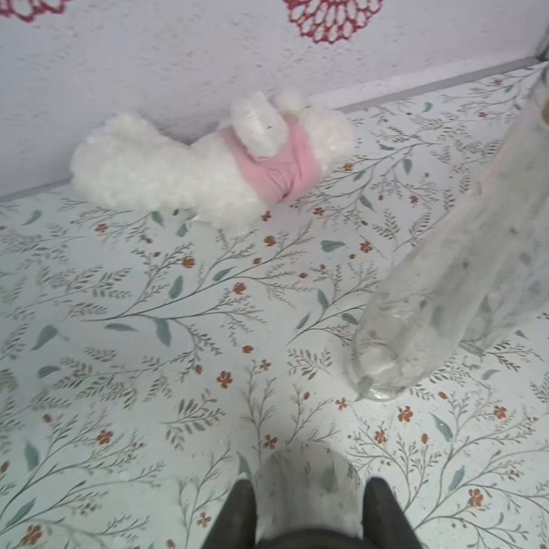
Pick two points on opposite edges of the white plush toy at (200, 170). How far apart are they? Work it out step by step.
Actual size ≈ 29.8 cm
Edges: (76, 190), (353, 146)
Size in the image = √((353 − 76)² + (190 − 146)²) = 280 px
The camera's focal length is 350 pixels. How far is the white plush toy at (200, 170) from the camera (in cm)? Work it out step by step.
Distance = focal length × actual size ÷ size in the image = 350 × 29.8 ÷ 280 = 37.2 cm
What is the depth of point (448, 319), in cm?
22.7
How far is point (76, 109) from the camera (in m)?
0.449
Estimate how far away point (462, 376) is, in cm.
39.2
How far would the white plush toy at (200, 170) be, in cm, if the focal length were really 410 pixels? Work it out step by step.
Distance = focal length × actual size ÷ size in the image = 410 × 29.8 ÷ 280 = 43.6 cm
